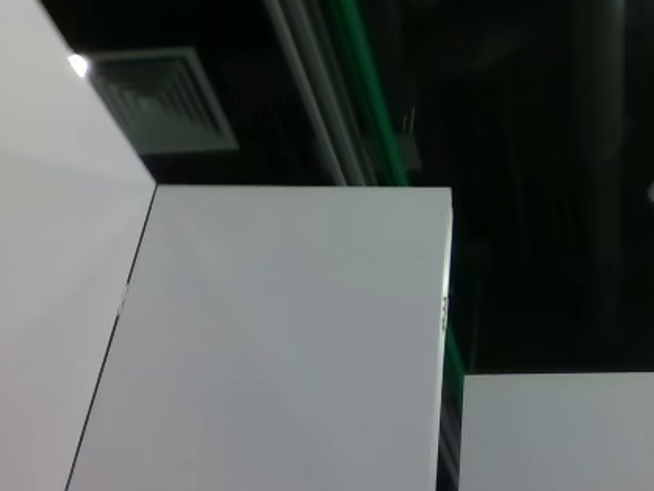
Determine whether pixel <388, 199> is located at a distance greater than 0.54 m from the camera.
Answer: Yes
What's the camera's distance to pixel <564, 85>? In m, please. Round it. Just the number.
Answer: 3.8
How far is pixel <254, 380> from where the picture was taken? In m, please. Round it. Just the number.
Answer: 1.1
